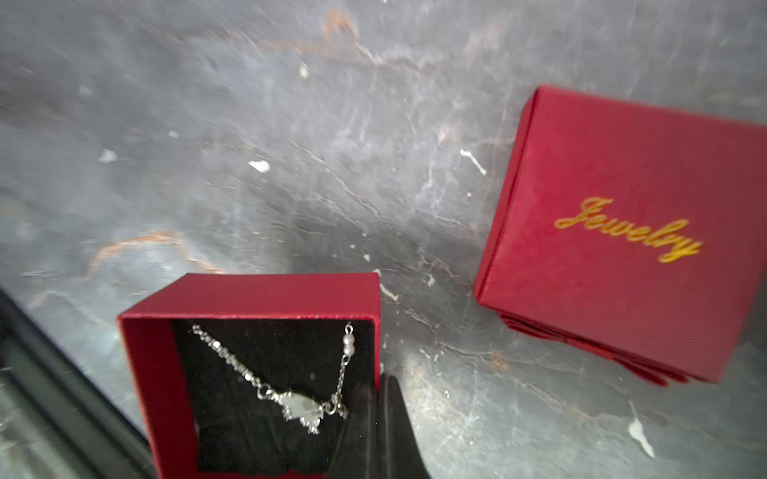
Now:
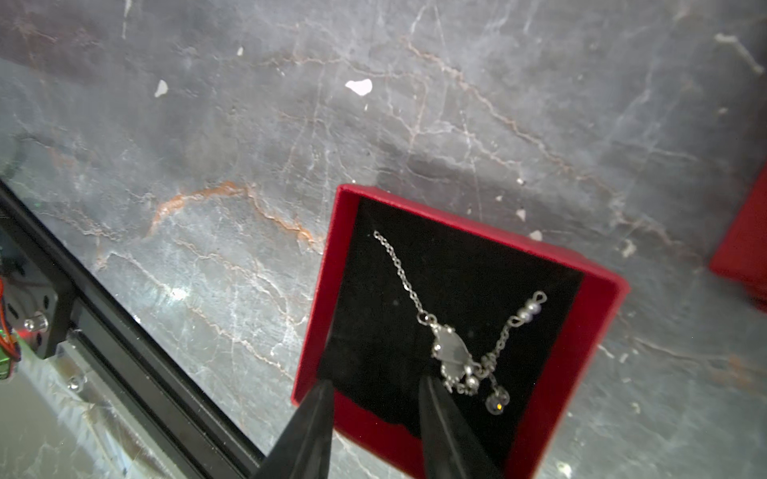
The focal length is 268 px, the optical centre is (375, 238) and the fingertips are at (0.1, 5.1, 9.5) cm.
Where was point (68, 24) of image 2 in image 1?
[27, 99]
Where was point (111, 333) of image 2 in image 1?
[40, 368]
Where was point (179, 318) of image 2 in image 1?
[110, 350]
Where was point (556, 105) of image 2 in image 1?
[382, 186]
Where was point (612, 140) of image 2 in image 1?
[414, 210]
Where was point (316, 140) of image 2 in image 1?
[229, 202]
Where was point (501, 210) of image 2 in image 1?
[354, 255]
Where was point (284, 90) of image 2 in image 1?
[205, 164]
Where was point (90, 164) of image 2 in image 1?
[39, 214]
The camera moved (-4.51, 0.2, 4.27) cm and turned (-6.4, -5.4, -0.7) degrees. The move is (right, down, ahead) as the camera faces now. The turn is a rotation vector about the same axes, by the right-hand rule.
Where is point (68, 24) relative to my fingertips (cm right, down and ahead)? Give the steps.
Match in image 1: (27, 99)
Lens distortion: small
With the camera's turn undone = (27, 99) rotated by (6.4, 5.4, 0.7) degrees = (71, 73)
Shift in y = 73 - 24 = 49 px
Pixels from centre = 73 - 238 = -165 px
Depth = (focal length * move down - pixels from centre * move ahead) / shift = (268 * 0.2 - (-165) * 4.27) / 49 = (53.6 - (-704.55)) / 49 = 758.15 / 49 = 15.5 cm
Right of the camera ~ -17.9 cm
Down from the camera ~ -11.6 cm
From the fingertips = (right, down, depth) - fingertips = (-17.9, -11.6, 15.5) - (0.1, 5.1, 9.5) = (-18.0, -16.7, 6.0) cm
Would closing now pinch that exact spot? no
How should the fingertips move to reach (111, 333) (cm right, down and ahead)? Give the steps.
Match in image 1: (40, 368)
Lens distortion: small, but non-square pixels can throw off triangulation
Depth ~ 18.9 cm
Right of the camera ~ -18.7 cm
Down from the camera ~ 6.2 cm
From the fingertips = (right, down, depth) - fingertips = (-18.7, 6.2, 18.9) - (0.1, 5.1, 9.5) = (-18.8, 1.1, 9.4) cm
Would closing now pinch that exact spot? no
